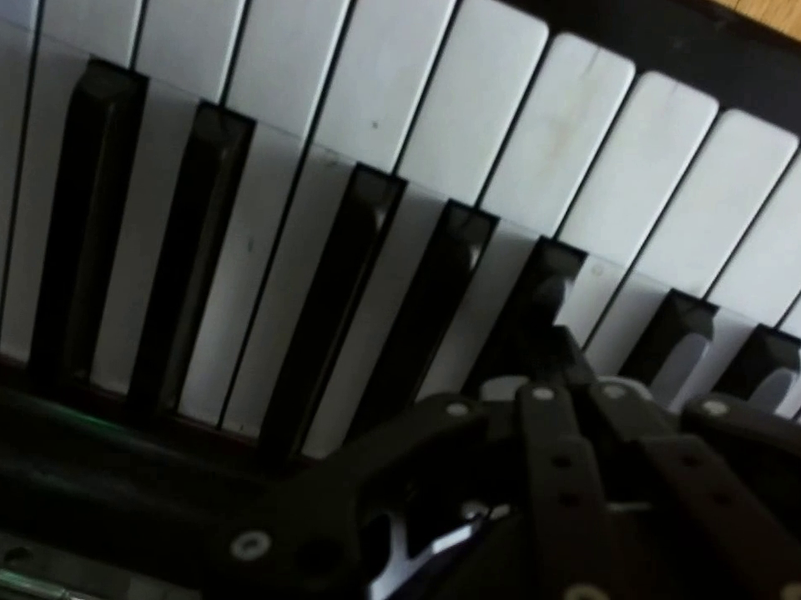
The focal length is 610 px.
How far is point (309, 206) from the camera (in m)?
0.169
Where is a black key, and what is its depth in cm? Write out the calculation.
Pixel: (221, 134)
Edges: (160, 254), (214, 269)
Apparent span = √((214 − 160)² + (269 − 254)²) = 56 px
Physical span ≈ 1.5 cm
Depth = focal length × physical span ÷ apparent span = 610 × 1.5 ÷ 56 = 16.3 cm
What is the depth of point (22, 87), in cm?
15.8
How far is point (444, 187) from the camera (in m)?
0.165
